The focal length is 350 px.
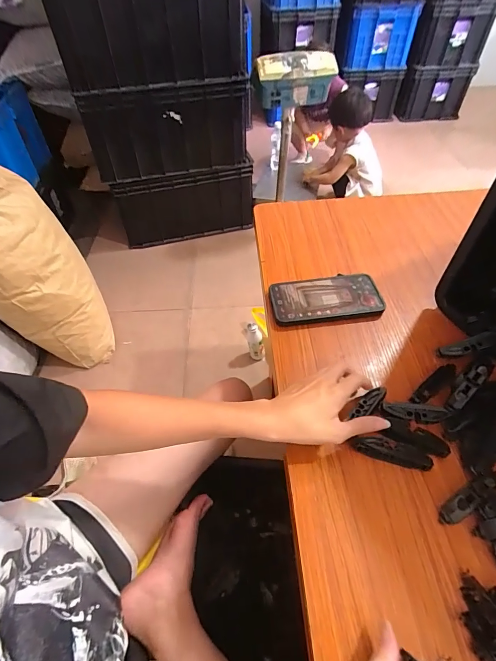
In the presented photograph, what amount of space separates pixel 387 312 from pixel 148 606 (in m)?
0.543

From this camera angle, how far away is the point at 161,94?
1255mm

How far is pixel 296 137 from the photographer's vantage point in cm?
209.5

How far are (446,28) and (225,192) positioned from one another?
1761mm

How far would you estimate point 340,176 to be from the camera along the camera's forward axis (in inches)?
65.02

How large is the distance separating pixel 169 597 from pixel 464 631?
1.278 ft

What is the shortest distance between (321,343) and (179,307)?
1010 millimetres

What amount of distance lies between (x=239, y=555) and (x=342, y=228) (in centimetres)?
65.7

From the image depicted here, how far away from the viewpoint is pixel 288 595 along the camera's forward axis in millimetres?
613

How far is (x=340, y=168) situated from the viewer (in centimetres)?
162.6

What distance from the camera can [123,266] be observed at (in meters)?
1.611

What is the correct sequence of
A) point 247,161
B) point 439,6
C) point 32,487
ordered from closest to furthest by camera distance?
1. point 32,487
2. point 247,161
3. point 439,6

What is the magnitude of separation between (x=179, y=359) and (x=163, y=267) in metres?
0.528

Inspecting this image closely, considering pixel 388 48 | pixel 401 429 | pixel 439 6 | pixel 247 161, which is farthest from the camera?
pixel 388 48

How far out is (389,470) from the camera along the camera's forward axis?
1.226 ft

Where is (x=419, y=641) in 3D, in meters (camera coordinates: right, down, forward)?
(0.140, 0.253, 0.285)

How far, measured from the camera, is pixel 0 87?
169.3cm

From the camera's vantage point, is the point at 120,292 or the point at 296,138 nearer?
the point at 120,292

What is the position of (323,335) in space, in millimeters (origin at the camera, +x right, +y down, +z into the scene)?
(106, 7, 500)

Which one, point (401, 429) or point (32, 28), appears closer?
point (401, 429)

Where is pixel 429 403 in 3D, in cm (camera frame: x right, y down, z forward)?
(21.3, 8.5, 41.3)

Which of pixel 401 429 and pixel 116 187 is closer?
pixel 401 429

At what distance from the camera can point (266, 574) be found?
2.108 ft
